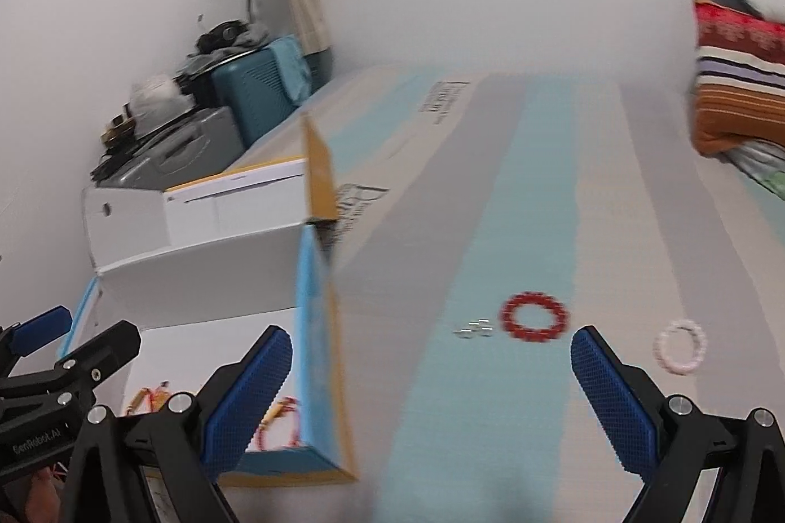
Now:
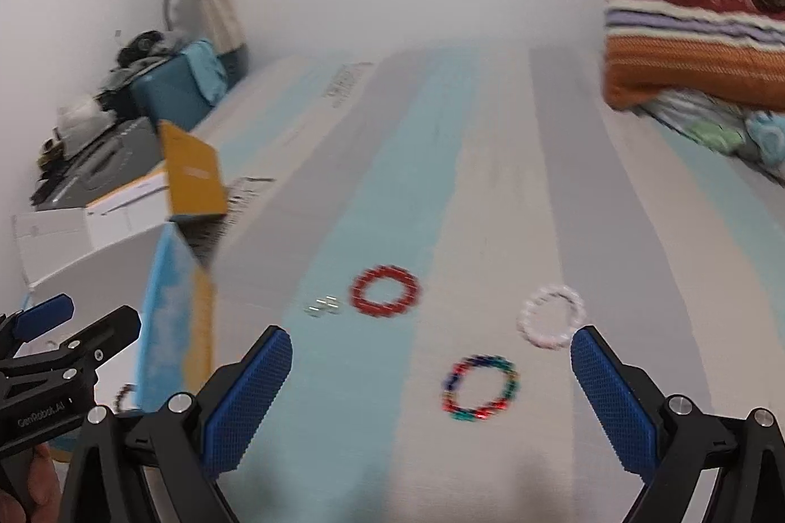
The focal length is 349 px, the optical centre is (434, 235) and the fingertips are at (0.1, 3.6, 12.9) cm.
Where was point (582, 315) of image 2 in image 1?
[704, 347]
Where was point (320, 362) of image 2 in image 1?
[476, 384]
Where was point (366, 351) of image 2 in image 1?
[525, 374]
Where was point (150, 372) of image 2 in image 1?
[312, 395]
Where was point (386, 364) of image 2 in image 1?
[545, 387]
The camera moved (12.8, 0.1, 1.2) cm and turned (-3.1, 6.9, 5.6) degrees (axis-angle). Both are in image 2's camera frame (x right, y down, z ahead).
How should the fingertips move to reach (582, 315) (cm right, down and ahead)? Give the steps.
Match in image 1: (704, 347)
Lens distortion: too large to triangulate
Estimated depth ~ 31.5 cm
Right of the camera ~ 14.6 cm
Down from the camera ~ 7.9 cm
Offset = (right, down, depth) - fingertips = (14.6, 7.9, 31.5) - (0.1, 3.6, 12.9) = (14.5, 4.3, 18.6) cm
Between the fingers? no
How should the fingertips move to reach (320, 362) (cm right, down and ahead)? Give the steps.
Match in image 1: (476, 384)
Lens distortion: too large to triangulate
Estimated depth ~ 31.2 cm
Right of the camera ~ -11.2 cm
Down from the camera ~ 12.4 cm
Offset = (right, down, depth) - fingertips = (-11.2, 12.4, 31.2) - (0.1, 3.6, 12.9) = (-11.3, 8.8, 18.3) cm
Between the fingers? no
